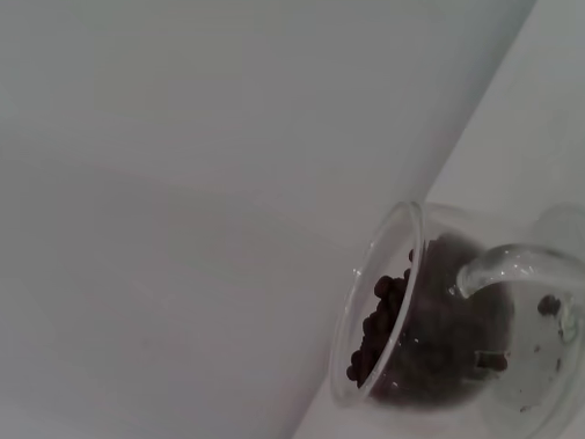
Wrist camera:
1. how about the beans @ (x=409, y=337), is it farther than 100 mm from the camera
Yes
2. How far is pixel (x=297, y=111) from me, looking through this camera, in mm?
Relative to the camera, pixel (x=297, y=111) sits at a depth of 501 mm.
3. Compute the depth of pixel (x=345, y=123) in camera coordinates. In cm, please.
The distance from the camera to pixel (x=345, y=123) is 50.5 cm.
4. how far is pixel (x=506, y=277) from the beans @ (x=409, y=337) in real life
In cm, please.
The Euclidean distance from the beans @ (x=409, y=337) to pixel (x=506, y=277) measures 4.2 cm.
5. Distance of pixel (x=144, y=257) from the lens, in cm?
From the viewpoint of this photo, pixel (x=144, y=257) is 54.7 cm away.
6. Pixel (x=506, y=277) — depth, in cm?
The camera sees pixel (x=506, y=277) at a depth of 21.8 cm.
